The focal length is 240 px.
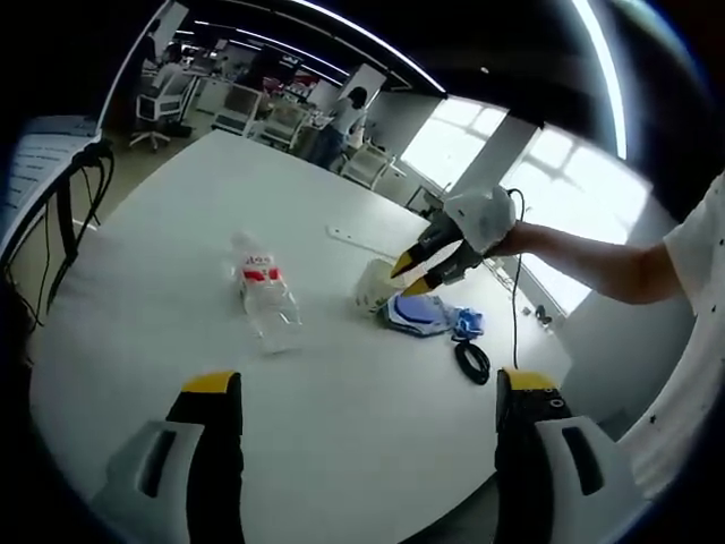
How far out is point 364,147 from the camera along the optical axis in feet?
9.09

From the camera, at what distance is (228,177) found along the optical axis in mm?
481

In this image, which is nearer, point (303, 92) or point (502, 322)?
point (502, 322)

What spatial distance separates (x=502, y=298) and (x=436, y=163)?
3.20m

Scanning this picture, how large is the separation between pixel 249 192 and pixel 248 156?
0.28 m

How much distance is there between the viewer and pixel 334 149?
273.9 cm

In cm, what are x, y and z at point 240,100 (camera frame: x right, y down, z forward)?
(-129.8, -170.6, 169.5)

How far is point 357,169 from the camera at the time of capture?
9.414 ft

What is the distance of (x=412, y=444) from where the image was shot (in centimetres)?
23.8

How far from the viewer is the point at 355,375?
0.941 ft

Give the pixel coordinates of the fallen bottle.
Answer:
[266, 297]

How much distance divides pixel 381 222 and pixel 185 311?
71.7 centimetres

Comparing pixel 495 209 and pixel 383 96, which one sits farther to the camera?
pixel 383 96

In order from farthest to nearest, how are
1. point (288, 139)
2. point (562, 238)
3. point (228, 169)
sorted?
point (288, 139)
point (228, 169)
point (562, 238)

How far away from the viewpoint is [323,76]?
448.2 cm

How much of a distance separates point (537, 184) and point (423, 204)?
1.64 meters

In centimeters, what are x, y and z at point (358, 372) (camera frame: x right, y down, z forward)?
(-1.4, 13.6, 29.4)

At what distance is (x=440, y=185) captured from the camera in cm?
347.1
